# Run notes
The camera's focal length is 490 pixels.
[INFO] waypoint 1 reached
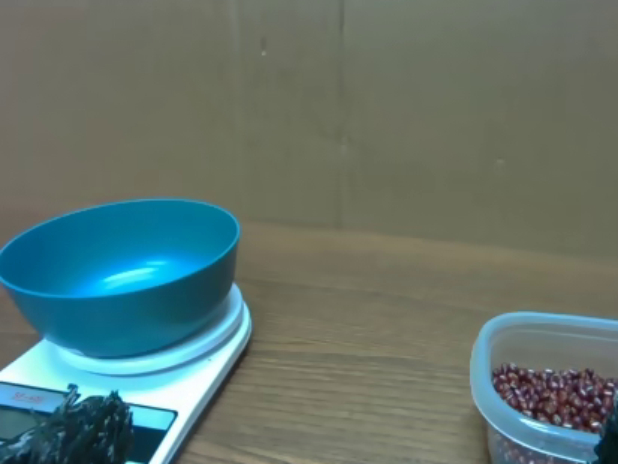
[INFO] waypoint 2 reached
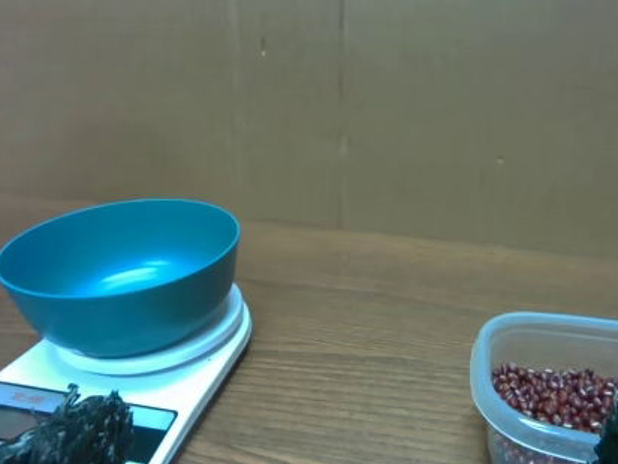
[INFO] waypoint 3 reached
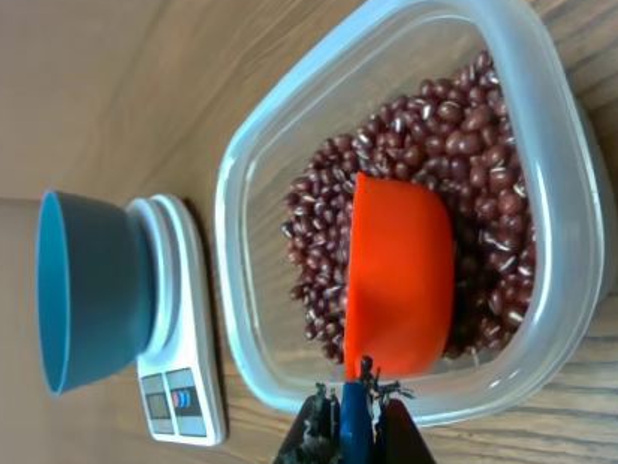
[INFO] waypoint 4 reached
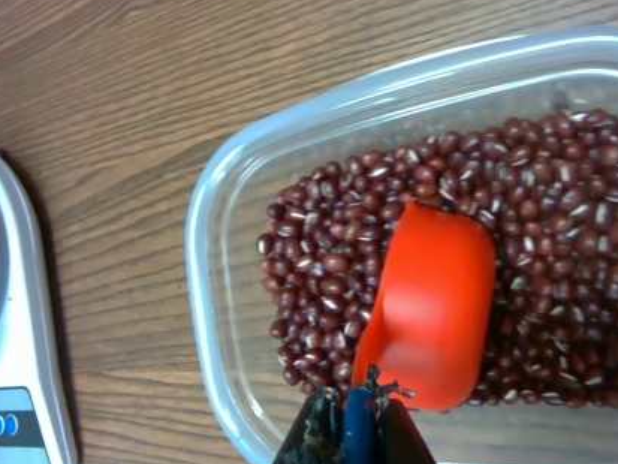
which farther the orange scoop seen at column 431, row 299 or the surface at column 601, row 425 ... The surface at column 601, row 425
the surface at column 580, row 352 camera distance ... 0.139 meters
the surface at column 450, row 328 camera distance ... 0.130 meters
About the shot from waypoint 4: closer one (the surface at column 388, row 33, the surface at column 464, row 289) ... The surface at column 464, row 289
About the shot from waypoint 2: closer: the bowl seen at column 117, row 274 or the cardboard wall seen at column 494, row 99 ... The bowl
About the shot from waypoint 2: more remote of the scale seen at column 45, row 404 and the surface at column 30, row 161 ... The surface at column 30, row 161
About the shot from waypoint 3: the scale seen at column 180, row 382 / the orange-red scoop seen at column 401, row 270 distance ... 0.329 meters
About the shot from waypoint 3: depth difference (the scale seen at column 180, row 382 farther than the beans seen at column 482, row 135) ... 0.271 meters
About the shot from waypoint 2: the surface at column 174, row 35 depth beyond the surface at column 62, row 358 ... 0.253 meters
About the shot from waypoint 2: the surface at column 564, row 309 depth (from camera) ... 0.452 meters
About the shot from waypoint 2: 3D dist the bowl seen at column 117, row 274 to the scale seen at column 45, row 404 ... 0.133 meters
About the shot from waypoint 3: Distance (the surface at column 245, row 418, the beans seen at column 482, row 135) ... 0.291 meters
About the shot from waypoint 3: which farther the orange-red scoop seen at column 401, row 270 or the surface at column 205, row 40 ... The surface at column 205, row 40
